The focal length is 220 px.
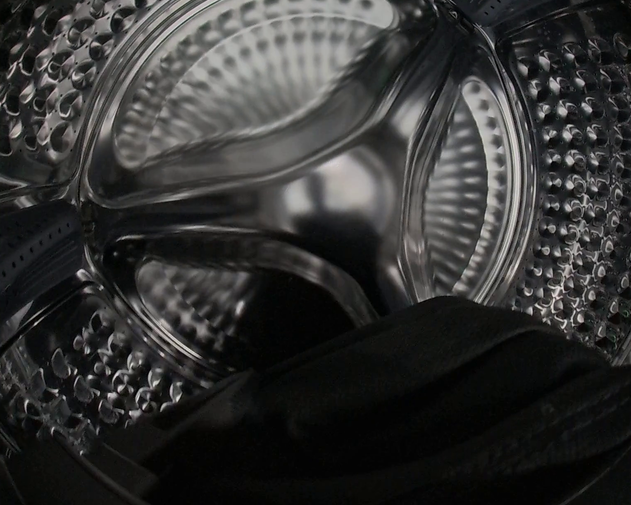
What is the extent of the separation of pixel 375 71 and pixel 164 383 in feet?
1.138

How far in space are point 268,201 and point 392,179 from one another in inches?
3.61

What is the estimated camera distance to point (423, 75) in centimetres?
13.8

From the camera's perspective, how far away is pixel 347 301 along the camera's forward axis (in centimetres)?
17.7

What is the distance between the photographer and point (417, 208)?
0.517 ft

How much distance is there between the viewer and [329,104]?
136 millimetres

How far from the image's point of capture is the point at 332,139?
138 mm

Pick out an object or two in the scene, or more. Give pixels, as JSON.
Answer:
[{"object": "perforated drum", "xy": [592, 157]}]

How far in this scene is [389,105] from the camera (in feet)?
0.448

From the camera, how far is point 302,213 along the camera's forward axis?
0.155 meters

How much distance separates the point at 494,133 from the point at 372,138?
0.567ft

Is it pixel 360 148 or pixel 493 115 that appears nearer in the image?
pixel 360 148

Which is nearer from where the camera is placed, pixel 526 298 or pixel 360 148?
pixel 360 148

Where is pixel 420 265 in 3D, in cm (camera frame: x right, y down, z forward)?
(9.3, 1.1, 17.7)

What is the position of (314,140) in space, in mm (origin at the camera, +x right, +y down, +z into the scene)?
(-2, -77, 139)

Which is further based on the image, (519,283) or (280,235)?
(519,283)

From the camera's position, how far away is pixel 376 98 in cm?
13.5

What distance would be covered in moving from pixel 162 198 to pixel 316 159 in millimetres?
128
